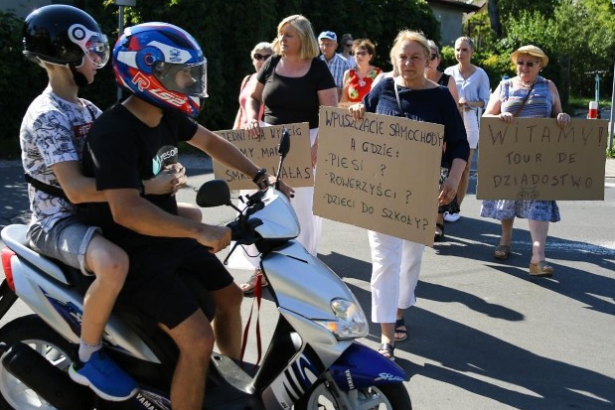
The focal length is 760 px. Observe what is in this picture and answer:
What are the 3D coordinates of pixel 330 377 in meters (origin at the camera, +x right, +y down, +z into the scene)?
(0.10, 0.71, 3.14)

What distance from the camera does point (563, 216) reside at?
866cm

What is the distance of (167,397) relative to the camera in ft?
10.6

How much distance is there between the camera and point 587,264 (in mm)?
6766

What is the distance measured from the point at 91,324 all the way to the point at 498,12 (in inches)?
1646

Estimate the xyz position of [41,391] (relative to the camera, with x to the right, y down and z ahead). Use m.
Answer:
(-1.14, 0.80, 3.36)

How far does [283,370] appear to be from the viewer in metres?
3.21

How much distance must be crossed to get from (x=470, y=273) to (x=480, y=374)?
211cm

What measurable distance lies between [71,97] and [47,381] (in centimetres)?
125

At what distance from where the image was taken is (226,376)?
3383 mm

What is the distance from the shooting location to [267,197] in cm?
326

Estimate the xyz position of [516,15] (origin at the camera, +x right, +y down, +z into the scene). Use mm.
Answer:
(11636, -10588, 41407)

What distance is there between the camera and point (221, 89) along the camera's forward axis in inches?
555

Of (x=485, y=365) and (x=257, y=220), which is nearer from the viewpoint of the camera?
(x=257, y=220)

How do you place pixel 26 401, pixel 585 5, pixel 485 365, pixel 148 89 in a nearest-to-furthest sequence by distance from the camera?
pixel 148 89 < pixel 26 401 < pixel 485 365 < pixel 585 5

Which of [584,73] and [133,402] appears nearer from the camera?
[133,402]

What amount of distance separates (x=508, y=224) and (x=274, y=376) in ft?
13.4

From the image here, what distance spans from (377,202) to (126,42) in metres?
2.01

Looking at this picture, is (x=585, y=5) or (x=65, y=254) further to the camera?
(x=585, y=5)

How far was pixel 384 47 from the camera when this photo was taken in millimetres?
20279

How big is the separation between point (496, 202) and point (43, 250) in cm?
440

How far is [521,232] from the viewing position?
26.3 feet

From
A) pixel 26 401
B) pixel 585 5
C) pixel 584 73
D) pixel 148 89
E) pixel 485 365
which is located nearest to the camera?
pixel 148 89
